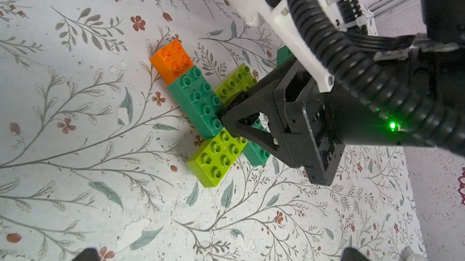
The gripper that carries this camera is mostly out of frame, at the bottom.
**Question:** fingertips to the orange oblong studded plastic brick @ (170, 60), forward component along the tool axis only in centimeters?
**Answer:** 18.8 centimeters.

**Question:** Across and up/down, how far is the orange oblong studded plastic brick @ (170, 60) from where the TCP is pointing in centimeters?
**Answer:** Left: 5.4 centimeters; up: 2.4 centimeters.

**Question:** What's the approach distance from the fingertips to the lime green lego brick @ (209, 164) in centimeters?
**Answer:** 12.3 centimeters.

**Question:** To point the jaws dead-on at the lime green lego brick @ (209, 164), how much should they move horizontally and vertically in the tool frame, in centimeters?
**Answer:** Left: 1.3 centimeters; down: 4.8 centimeters.

